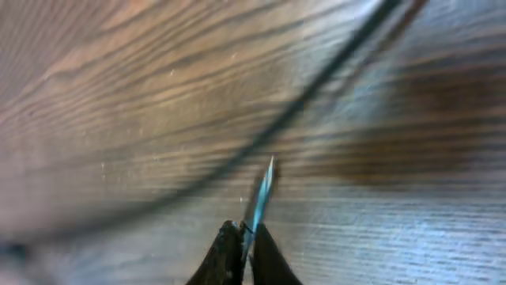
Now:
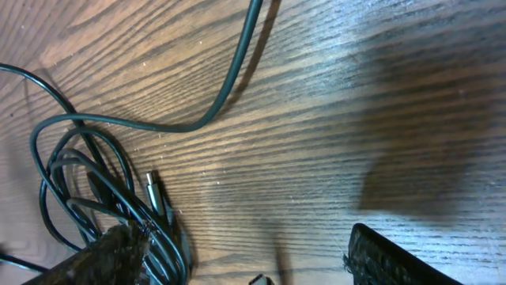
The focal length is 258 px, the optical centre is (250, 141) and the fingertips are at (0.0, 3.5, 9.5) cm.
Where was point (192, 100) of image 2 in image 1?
[219, 114]
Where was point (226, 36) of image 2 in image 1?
[261, 52]
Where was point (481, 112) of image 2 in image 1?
out of view
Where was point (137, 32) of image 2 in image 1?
[167, 40]
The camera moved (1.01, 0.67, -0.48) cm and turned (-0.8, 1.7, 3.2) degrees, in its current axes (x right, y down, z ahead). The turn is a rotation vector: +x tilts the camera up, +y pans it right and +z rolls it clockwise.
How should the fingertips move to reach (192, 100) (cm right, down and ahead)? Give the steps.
In image 1: (219, 114)
Lens distortion: small
With the camera's turn undone = (219, 114) rotated by (0.8, -1.7, -3.2) degrees = (210, 112)
Parallax in x = 210 − 192 = 18 px
Pixels from centre = 210 − 250 = -40 px
Depth = (focal length × move right − pixels from centre × move ahead) / parallax = (258 × 1.01 − (-40) × (-0.48)) / 18 = (260.58 − 19.2) / 18 = 241.38 / 18 = 13.4 cm
Right of the camera = (x − centre x) × depth / focal length = (192 − 250) × 13.4 / 258 = -3.0 cm
Down from the camera = (y − centre y) × depth / focal length = (100 − 141) × 13.4 / 258 = -2.1 cm
From the fingertips = (right, down, depth) − fingertips = (-3.0, -2.1, 13.4) − (0.0, 3.5, 9.5) = (-3.0, -5.6, 3.9) cm
Between the fingers? no
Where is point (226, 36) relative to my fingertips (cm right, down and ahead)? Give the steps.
In image 1: (261, 52)
Lens distortion: small
With the camera's turn undone = (261, 52) rotated by (0.8, -1.7, -3.2) degrees = (248, 48)
Parallax in x = 248 − 226 = 22 px
Pixels from centre = 248 − 250 = -2 px
Depth = (focal length × move right − pixels from centre × move ahead) / parallax = (258 × 1.01 − (-2) × (-0.48)) / 22 = (260.58 − 0.96) / 22 = 259.62 / 22 = 11.8 cm
Right of the camera = (x − centre x) × depth / focal length = (226 − 250) × 11.8 / 258 = -1.1 cm
Down from the camera = (y − centre y) × depth / focal length = (36 − 141) × 11.8 / 258 = -4.8 cm
From the fingertips = (right, down, depth) − fingertips = (-1.1, -4.8, 11.8) − (0.0, 3.5, 9.5) = (-1.1, -8.3, 2.3) cm
Between the fingers? no
